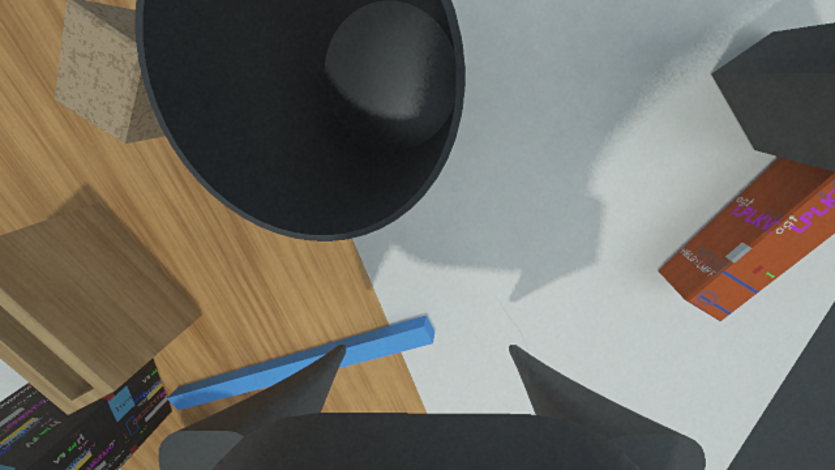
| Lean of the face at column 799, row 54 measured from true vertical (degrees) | 0 degrees |
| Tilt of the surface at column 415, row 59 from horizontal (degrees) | 0 degrees |
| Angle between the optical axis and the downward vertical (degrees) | 26 degrees |
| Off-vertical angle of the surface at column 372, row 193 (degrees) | 2 degrees |
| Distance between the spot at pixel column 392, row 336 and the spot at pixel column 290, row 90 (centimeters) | 11.9 cm |
